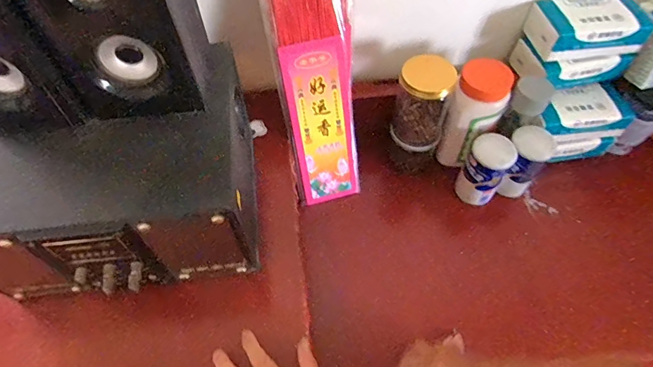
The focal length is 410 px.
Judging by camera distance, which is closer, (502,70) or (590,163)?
(502,70)

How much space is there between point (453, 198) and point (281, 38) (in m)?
0.414

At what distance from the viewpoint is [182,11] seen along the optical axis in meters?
0.418

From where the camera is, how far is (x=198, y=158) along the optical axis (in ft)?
1.618

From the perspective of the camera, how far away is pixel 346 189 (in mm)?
734

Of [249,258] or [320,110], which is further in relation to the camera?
[320,110]

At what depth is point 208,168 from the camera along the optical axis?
50.0 centimetres

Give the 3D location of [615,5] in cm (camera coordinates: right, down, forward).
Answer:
(44.4, -27.5, 64.8)

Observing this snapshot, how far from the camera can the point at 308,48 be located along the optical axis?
0.577 metres

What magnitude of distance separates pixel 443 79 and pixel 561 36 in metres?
0.183

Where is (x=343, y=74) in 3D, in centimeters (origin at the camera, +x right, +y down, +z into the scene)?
(2.4, -16.3, 61.2)

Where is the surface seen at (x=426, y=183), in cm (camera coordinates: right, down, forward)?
(18.1, -0.1, 76.1)

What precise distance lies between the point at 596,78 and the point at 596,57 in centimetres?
4.7

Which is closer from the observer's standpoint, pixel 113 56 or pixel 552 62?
pixel 113 56

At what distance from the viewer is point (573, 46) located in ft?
2.111

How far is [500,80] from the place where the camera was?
0.642m

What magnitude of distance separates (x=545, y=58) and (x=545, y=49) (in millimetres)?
14

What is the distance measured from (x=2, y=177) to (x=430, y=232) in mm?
674

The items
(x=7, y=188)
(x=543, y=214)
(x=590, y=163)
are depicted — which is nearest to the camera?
(x=7, y=188)

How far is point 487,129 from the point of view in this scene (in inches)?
26.71

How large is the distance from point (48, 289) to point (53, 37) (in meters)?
0.322

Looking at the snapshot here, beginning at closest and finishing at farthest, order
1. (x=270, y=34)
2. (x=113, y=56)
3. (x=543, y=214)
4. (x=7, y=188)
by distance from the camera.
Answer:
1. (x=113, y=56)
2. (x=7, y=188)
3. (x=270, y=34)
4. (x=543, y=214)

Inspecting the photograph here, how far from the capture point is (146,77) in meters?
0.421
